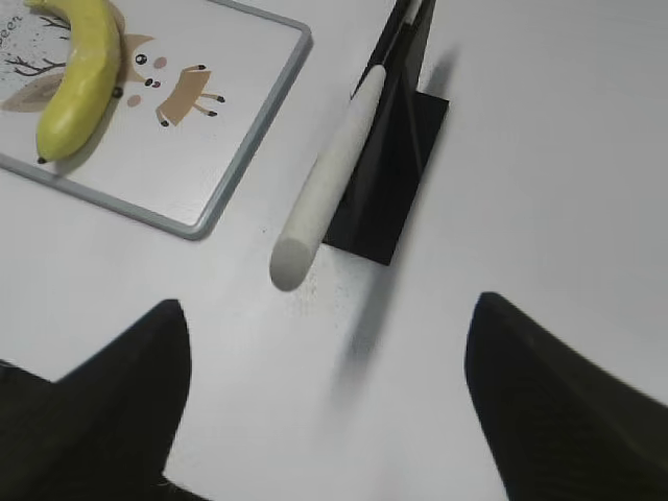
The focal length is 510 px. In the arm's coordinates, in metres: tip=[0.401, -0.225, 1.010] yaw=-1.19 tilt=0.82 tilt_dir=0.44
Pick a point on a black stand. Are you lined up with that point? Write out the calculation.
Black stand: at (374, 208)
Where the gripper would land if it went straight down: (347, 404)
Gap right in the image ≈ 0.023 m
Gap up in the image ≈ 0.138 m
Image right, in the arm's axes = (cos(yaw), sin(yaw)) = (cos(-1.19), sin(-1.19)) = (0.372, -0.928)
Image up, in the arm's axes = (-sin(yaw), cos(yaw)) = (0.928, 0.372)
Move = gap right × image right + gap up × image up = 0.023 × (0.372, -0.928) + 0.138 × (0.928, 0.372) = (0.137, 0.030) m
Goal = tip + move = (0.401, -0.225) + (0.137, 0.030) = (0.538, -0.195) m
Length of the move = √(0.137² + 0.030²) = 0.140 m
Lined up (within 0.02 m)? 0.140 ≥ 0.02, so no
